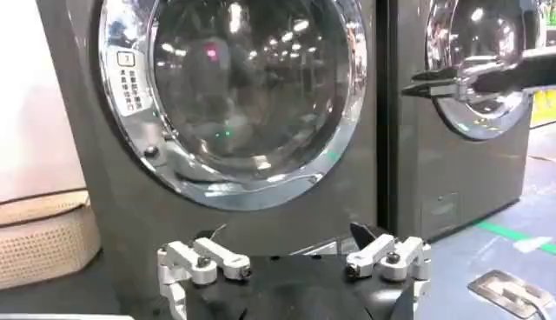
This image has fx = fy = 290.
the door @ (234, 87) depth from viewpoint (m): 0.574
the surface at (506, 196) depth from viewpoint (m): 1.033
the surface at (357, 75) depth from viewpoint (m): 0.641
